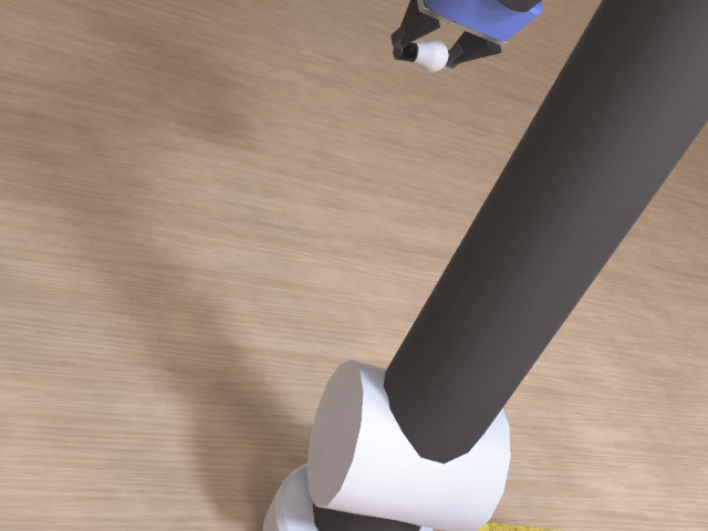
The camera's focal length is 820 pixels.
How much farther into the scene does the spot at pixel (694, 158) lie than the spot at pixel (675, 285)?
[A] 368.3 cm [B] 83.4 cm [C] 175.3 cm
B
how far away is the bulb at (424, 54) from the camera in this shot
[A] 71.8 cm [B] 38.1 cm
A
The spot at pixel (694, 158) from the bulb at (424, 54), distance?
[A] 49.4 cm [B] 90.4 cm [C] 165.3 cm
C
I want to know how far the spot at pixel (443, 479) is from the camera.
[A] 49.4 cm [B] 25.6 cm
A
